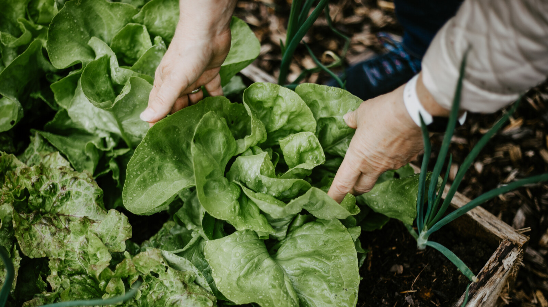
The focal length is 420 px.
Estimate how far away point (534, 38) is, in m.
0.347
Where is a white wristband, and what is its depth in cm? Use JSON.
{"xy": [418, 106], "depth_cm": 41.1}
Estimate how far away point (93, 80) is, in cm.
55.0
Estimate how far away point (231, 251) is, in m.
0.491
